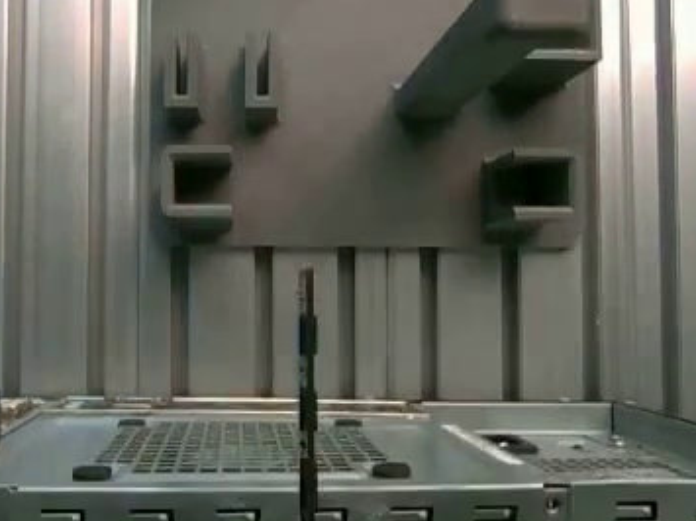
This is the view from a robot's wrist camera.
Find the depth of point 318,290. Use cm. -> ~37.1 centimetres
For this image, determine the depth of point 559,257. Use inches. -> ~15.3 inches
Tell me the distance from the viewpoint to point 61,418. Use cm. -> ~29.7 centimetres
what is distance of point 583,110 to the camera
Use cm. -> ~39.0 centimetres
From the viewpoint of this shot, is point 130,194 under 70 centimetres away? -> Yes
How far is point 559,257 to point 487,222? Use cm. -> ~4.3 centimetres
